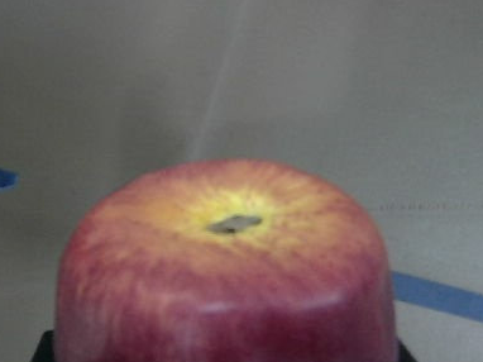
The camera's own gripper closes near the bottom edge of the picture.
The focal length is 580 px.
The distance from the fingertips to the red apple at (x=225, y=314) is 4.2 centimeters.
